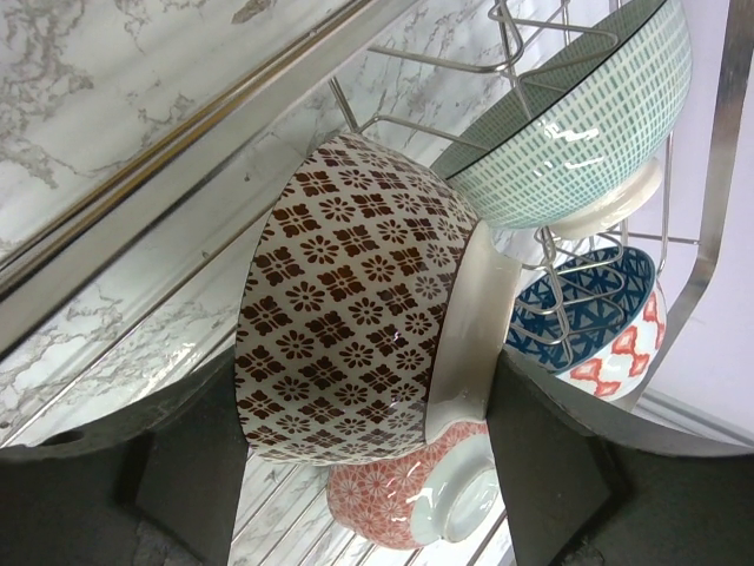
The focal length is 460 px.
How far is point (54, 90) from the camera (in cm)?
14.2
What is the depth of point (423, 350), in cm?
10.7
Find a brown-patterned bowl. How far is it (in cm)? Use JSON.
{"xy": [349, 317], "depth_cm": 10.5}
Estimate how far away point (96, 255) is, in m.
0.165
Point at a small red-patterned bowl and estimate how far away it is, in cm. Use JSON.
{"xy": [428, 495], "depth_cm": 23.7}
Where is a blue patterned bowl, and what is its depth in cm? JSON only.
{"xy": [610, 106], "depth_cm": 13.7}
